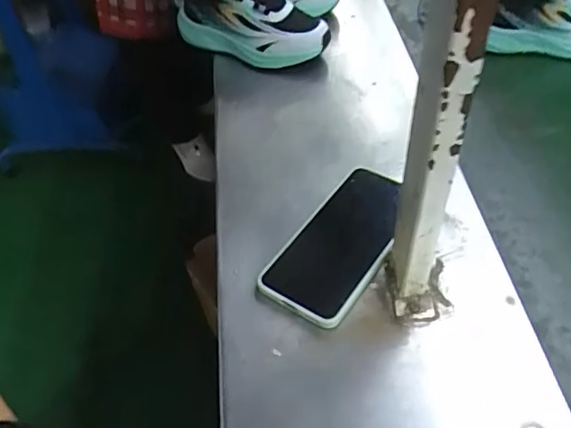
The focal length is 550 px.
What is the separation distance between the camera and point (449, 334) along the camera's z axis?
41.1 cm

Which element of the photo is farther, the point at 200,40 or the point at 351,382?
the point at 200,40

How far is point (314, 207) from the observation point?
49.0cm

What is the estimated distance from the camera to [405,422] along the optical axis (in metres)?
0.374

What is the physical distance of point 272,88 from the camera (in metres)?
0.679

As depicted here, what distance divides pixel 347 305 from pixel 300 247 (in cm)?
7.4

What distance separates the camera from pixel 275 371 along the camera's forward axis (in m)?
0.404

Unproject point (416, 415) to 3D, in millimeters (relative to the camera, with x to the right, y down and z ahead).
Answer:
(91, 140, 376)

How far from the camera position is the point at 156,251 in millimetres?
1758

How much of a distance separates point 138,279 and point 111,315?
19.5 cm

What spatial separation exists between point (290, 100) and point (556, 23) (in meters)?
0.343

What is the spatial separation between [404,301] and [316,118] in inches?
9.81

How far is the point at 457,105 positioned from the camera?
29.1cm

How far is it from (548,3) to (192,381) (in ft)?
5.302

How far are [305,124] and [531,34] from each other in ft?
1.009

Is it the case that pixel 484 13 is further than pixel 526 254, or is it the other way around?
pixel 526 254

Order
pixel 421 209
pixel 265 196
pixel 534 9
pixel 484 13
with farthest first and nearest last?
pixel 534 9, pixel 265 196, pixel 421 209, pixel 484 13

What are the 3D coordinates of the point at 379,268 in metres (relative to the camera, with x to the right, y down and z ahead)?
(0.079, 0.046, 0.454)

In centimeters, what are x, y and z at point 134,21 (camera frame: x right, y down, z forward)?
(-31.7, -40.6, 117.2)

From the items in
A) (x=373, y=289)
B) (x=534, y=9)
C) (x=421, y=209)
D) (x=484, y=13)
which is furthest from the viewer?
(x=534, y=9)

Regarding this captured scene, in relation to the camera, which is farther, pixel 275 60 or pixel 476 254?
pixel 275 60

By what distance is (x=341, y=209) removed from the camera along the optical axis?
0.494m

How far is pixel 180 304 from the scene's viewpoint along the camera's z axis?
1.800 meters
